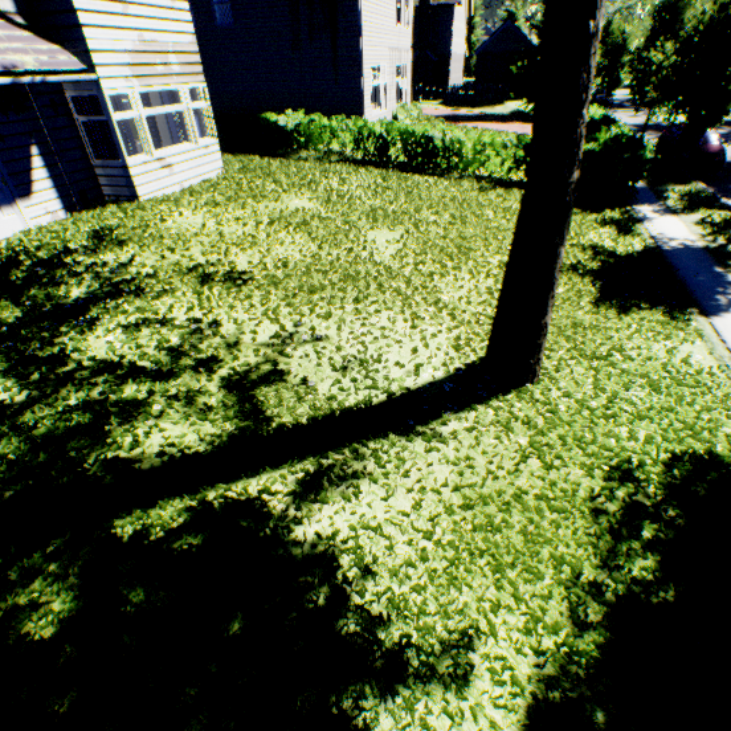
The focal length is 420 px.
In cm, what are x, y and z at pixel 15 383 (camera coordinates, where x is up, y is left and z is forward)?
(-24, 451, 549)

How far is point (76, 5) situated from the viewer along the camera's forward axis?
9.53m

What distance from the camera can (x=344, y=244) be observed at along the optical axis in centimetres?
1030

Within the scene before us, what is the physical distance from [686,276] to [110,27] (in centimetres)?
1477

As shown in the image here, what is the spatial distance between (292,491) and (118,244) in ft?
25.6

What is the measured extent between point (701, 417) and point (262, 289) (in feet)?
24.2

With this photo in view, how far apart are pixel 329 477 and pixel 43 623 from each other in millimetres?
2609

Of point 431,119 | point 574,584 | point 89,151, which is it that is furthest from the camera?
point 431,119

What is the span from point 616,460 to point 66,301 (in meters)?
8.87

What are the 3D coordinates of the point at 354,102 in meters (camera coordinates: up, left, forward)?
(12.33, 0.53, 20.64)

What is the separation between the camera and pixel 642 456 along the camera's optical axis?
5.31 meters

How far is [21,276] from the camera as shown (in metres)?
7.96

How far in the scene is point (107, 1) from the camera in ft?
33.5

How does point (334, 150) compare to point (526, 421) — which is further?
point (334, 150)

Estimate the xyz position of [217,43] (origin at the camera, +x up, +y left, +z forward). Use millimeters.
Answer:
(15260, 7012, 21031)

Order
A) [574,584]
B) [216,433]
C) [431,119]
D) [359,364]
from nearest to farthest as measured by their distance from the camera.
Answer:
[574,584]
[216,433]
[359,364]
[431,119]

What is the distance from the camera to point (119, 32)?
10.6m

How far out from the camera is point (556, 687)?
3205 millimetres

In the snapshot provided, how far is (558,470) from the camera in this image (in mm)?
5078

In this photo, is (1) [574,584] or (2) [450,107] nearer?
(1) [574,584]

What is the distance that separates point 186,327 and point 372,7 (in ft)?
67.4

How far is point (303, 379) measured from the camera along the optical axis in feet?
19.5

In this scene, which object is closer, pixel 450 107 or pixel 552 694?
pixel 552 694
